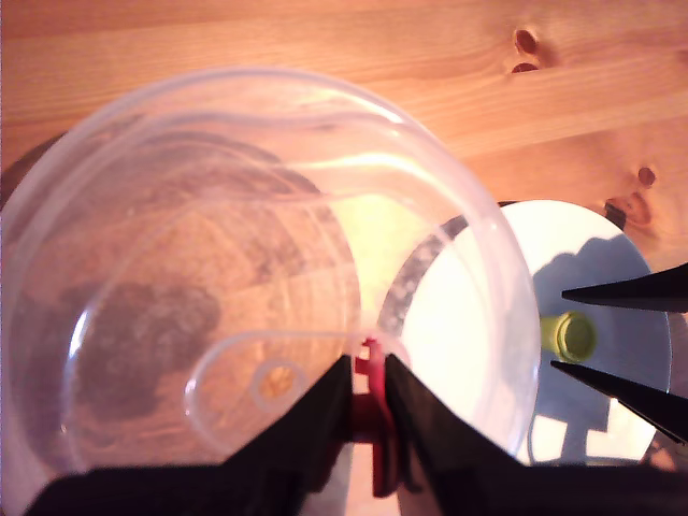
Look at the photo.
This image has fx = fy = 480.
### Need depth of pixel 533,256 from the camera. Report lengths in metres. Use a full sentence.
From the viewpoint of this photo, pixel 533,256 is 0.309 metres away.

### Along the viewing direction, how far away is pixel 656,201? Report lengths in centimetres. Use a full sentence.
In this image, the depth of pixel 656,201 is roughly 35.5 centimetres.

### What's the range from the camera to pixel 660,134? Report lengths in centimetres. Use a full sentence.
The depth of pixel 660,134 is 35.5 centimetres.

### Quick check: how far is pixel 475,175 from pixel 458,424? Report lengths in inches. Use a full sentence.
The straight-line distance between pixel 475,175 and pixel 458,424 is 9.4 inches.

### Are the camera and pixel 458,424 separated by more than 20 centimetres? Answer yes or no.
No

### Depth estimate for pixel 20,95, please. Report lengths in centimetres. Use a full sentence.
In camera coordinates, pixel 20,95 has a depth of 23.0 centimetres.

